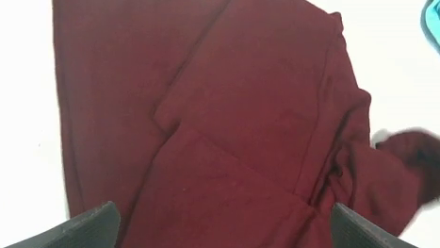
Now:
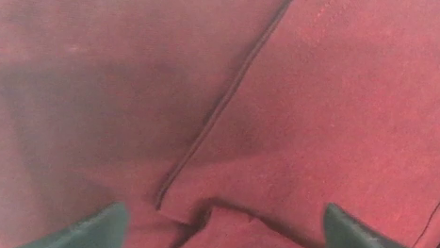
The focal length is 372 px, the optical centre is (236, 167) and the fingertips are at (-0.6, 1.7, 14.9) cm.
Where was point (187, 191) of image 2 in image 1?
[167, 112]
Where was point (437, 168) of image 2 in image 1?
[297, 128]
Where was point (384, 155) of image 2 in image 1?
[266, 111]
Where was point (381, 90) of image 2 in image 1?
[259, 75]
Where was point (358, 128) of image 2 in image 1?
[251, 94]
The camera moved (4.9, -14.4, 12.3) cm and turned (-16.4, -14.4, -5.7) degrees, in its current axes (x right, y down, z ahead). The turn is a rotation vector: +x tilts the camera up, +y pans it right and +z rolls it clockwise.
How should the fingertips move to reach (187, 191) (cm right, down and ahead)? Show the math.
Same point in image 1: (167, 112)
Lens distortion: small
Without the rotation = (167, 112) rotated by (16.4, 14.4, 5.7) degrees = (272, -6)
Shift in y = -6 - 191 = -197 px
Pixels from centre = -6 - 167 = -173 px
Depth = (focal length × move down - pixels from centre × move ahead) / shift = (372 × (-14.4) - (-173) × 12.3) / (-197) = (-5356.8 - (-2127.9)) / (-197) = -3228.9 / (-197) = 16.4 cm
Right of the camera = (x - centre x) × depth / focal length = (187 - 236) × 16.4 / 372 = -2.2 cm
Down from the camera = (y - centre y) × depth / focal length = (191 - 167) × 16.4 / 372 = 1.1 cm
Offset = (right, down, depth) - fingertips = (-2.2, 1.1, 16.4) - (-0.6, 1.7, 14.9) = (-1.6, -0.6, 1.5) cm
Between the fingers? maybe
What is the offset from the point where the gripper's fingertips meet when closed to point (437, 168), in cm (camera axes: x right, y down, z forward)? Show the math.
Same point in image 1: (297, 128)
Lens distortion: small
Without the rotation = (297, 128) rotated by (16.4, 14.4, 5.7) degrees = (419, 18)
Shift in y = 18 - 168 = -150 px
Pixels from centre = 18 - 167 = -149 px
Depth = (focal length × move down - pixels from centre × move ahead) / shift = (372 × (-14.4) - (-149) × 12.3) / (-150) = (-5356.8 - (-1832.7)) / (-150) = -3524.1 / (-150) = 23.5 cm
Right of the camera ≈ 12.9 cm
Down from the camera ≈ 0.1 cm
Offset = (right, down, depth) - fingertips = (12.9, 0.1, 23.5) - (-0.6, 1.7, 14.9) = (13.5, -1.6, 8.6) cm
Between the fingers? no
